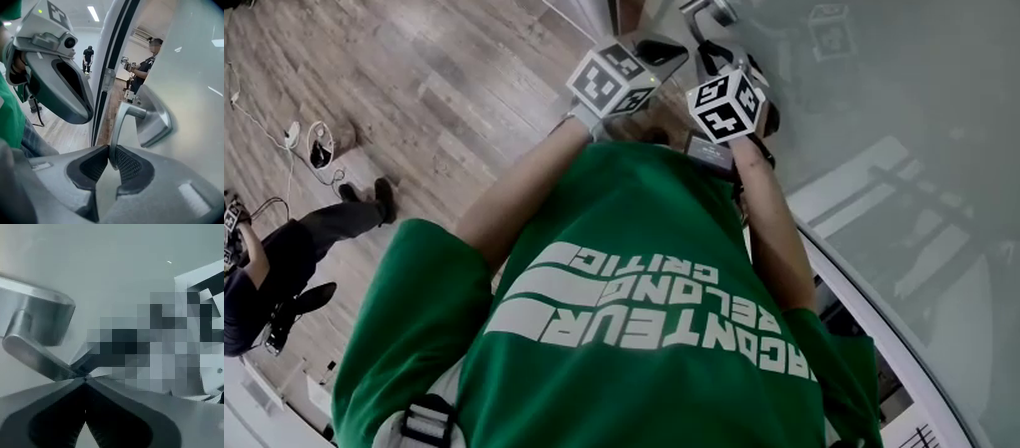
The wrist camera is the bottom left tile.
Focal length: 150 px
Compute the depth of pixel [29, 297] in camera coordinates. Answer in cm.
Looking through the camera, pixel [29, 297] is about 13.9 centimetres away.

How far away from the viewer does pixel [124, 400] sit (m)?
Measured from the camera, pixel [124, 400] is 0.081 metres away.

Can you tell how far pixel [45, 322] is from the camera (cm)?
Pixel [45, 322] lies at roughly 16.2 centimetres from the camera.

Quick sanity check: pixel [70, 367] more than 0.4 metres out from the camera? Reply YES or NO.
NO

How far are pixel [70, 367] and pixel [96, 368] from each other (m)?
The straight-line distance between pixel [70, 367] and pixel [96, 368] is 0.028 metres.

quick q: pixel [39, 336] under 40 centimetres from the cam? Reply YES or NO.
YES

